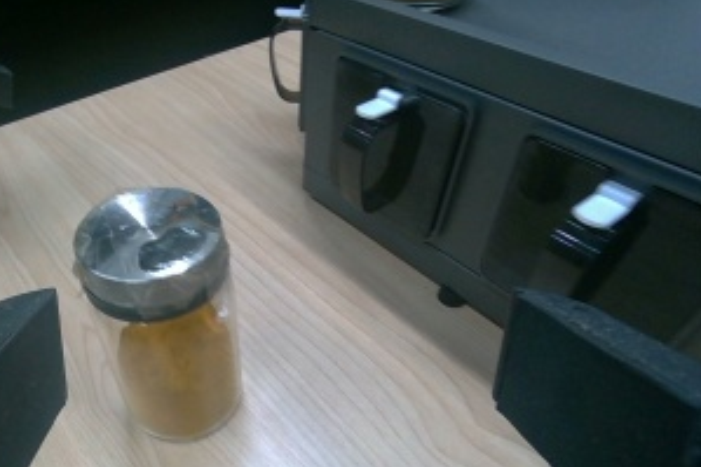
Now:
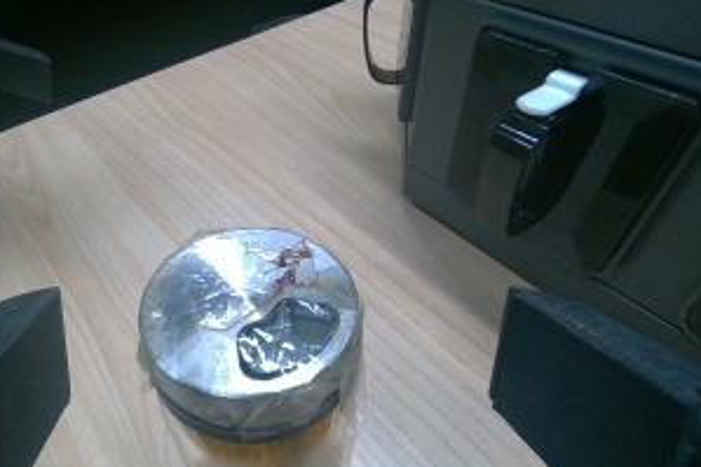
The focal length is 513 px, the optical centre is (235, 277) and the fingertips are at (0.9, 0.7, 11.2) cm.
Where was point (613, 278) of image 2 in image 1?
[437, 241]
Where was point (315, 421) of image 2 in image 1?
[192, 307]
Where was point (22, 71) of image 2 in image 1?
out of view
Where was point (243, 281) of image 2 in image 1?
[146, 218]
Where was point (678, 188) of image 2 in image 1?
[465, 173]
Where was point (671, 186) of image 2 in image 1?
[460, 171]
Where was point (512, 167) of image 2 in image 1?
[356, 157]
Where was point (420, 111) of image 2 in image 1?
[308, 121]
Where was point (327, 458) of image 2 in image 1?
[212, 349]
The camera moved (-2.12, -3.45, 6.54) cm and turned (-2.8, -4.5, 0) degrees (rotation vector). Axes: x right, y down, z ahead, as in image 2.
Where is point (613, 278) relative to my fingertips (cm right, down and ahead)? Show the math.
In image 1: (437, 241)
Lens distortion: small
Without the rotation = (437, 241) rotated by (2.8, 4.5, 0) degrees = (486, 214)
Shift in x = 486 - 613 = -127 px
Pixels from centre = 486 - 235 = 251 px
Depth = (focal length * move right - pixels from centre * move ahead) / shift = (513 * (-2.12) - 251 * 6.54) / (-127) = (-1087.56 - 1641.54) / (-127) = -2729.1 / (-127) = 21.5 cm
Right of the camera ~ 16.0 cm
Down from the camera ~ 0.0 cm
From the fingertips = (right, down, depth) - fingertips = (16.0, 0.0, 21.5) - (0.9, 0.7, 11.2) = (15.1, -0.7, 10.3) cm
Would the fingertips close on that exact spot? no
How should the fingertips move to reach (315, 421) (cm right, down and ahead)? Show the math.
In image 1: (192, 307)
Lens distortion: small
Without the rotation = (192, 307) rotated by (2.8, 4.5, 0) degrees = (232, 282)
Shift in y = 282 - 421 = -139 px
Pixels from centre = 282 - 277 = 5 px
Depth = (focal length * move down - pixels from centre * move ahead) / shift = (513 * (-3.45) - 5 * 6.54) / (-139) = (-1769.85 - 32.7) / (-139) = -1802.55 / (-139) = 13.0 cm
Right of the camera = (x - centre x) * depth / focal length = (315 - 235) * 13.0 / 513 = 2.0 cm
Down from the camera = (y - centre y) * depth / focal length = (421 - 277) * 13.0 / 513 = 3.6 cm
From the fingertips = (right, down, depth) - fingertips = (2.0, 3.6, 13.0) - (0.9, 0.7, 11.2) = (1.1, 2.9, 1.8) cm
Would the fingertips close on that exact spot? no
